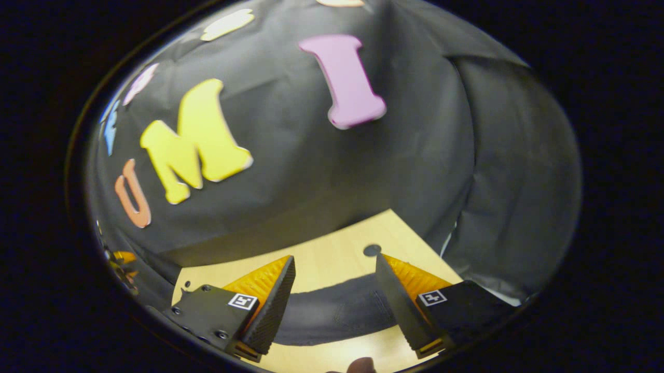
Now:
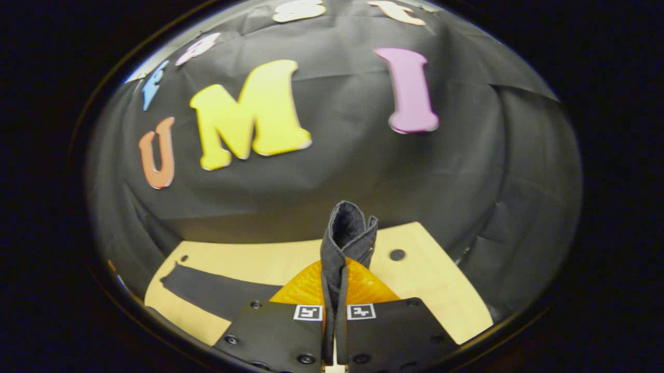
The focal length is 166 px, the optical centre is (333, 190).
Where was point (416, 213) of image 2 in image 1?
[387, 201]
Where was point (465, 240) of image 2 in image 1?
[449, 217]
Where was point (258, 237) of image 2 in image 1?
[239, 254]
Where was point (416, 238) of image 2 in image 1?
[390, 227]
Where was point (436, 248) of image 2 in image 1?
[412, 238]
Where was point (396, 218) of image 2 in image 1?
[366, 211]
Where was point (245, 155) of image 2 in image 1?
[199, 184]
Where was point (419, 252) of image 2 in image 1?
[393, 241]
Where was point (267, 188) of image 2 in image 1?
[228, 211]
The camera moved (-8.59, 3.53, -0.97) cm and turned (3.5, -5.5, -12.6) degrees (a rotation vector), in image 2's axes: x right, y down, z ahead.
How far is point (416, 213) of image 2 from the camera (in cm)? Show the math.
Same point in image 1: (387, 201)
Lens distortion: too large to triangulate
Depth ≈ 56.5 cm
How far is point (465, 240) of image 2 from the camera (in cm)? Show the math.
Same point in image 1: (449, 217)
Lens distortion: too large to triangulate
Depth ≈ 62.3 cm
